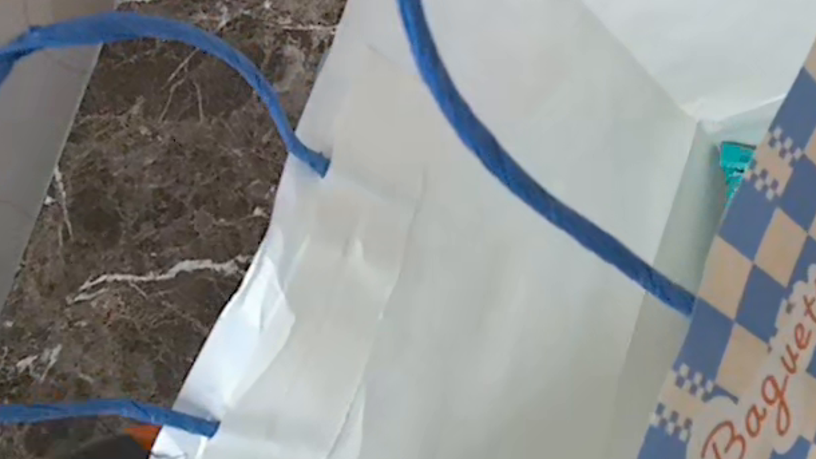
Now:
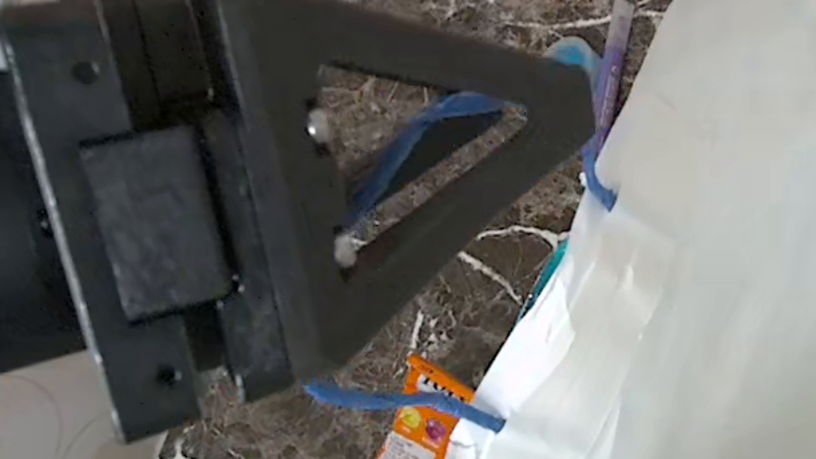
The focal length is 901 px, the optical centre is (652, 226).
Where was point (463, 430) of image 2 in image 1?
[167, 439]
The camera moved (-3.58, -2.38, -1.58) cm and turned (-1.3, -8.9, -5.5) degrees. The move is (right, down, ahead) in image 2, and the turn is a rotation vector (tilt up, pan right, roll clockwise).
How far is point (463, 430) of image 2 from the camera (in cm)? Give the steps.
In image 1: (167, 439)
Lens distortion: small, but non-square pixels can throw off triangulation
Depth by eye ~ 28.4 cm
